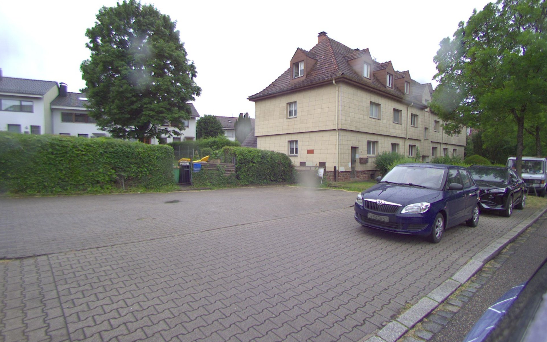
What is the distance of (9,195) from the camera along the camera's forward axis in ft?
29.8

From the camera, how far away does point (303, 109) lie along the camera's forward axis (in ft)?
63.3

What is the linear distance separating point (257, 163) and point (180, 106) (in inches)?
588

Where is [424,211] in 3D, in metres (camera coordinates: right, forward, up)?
(2.69, 5.11, -0.70)

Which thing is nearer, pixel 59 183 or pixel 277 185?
pixel 59 183

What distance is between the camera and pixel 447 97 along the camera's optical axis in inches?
563

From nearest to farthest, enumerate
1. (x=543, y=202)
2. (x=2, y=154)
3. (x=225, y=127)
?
1. (x=2, y=154)
2. (x=543, y=202)
3. (x=225, y=127)

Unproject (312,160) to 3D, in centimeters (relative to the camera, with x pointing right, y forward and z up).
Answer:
(261, 1913, 70)

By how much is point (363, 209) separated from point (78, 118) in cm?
4273

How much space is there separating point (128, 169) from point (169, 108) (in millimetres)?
21299

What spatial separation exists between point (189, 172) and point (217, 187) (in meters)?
1.59

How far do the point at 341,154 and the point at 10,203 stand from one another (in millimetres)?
15181

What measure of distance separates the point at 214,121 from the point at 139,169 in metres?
42.6

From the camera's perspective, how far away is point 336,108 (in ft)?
57.3

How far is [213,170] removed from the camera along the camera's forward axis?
14.4m

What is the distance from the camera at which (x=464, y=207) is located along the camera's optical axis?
20.2 ft

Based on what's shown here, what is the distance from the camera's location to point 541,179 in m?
15.5

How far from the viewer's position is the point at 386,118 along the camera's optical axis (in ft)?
69.3

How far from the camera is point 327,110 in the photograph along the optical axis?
17.9 m

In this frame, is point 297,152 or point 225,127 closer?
point 297,152

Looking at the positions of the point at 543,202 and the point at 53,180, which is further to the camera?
the point at 543,202

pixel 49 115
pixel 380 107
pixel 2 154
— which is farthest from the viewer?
pixel 49 115

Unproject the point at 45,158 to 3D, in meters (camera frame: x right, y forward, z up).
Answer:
(-7.98, 9.81, 0.41)
